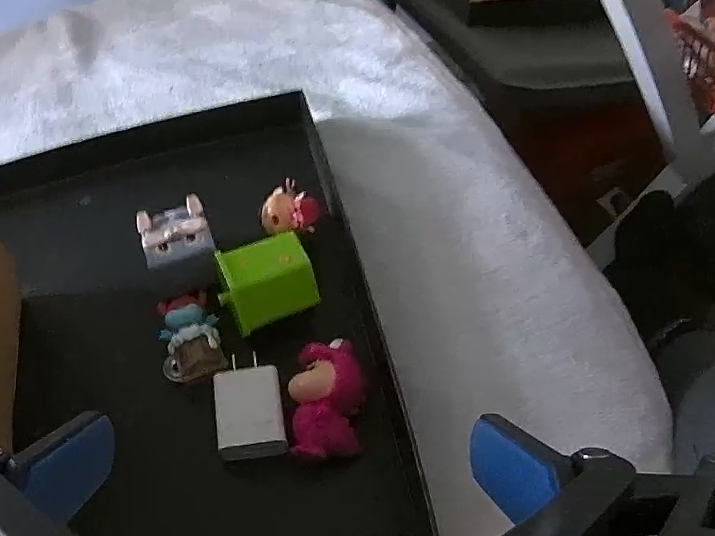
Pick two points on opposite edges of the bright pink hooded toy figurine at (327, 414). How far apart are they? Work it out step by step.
Real span ≈ 5.5 cm
Edges: (324, 344), (329, 456)
Span in pixels = √((329 - 324)² + (456 - 344)²) = 112 px
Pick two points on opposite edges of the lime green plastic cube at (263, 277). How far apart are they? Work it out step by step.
Real span ≈ 4.2 cm
Edges: (249, 244), (281, 317)
Span in pixels = √((281 - 249)² + (317 - 244)²) = 80 px
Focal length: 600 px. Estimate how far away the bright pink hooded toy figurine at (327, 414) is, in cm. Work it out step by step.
Depth = focal length · real span / span in pixels = 600 · 5.5 / 112 = 29.5 cm
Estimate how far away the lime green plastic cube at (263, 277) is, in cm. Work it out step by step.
Depth = focal length · real span / span in pixels = 600 · 4.2 / 80 = 31.5 cm
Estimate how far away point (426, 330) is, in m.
0.32
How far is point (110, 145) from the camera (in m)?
0.43
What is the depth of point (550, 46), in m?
0.51
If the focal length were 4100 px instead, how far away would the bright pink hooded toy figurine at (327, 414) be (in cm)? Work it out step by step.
Depth = focal length · real span / span in pixels = 4100 · 5.5 / 112 = 201.3 cm
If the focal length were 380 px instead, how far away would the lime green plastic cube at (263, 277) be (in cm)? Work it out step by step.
Depth = focal length · real span / span in pixels = 380 · 4.2 / 80 = 19.9 cm
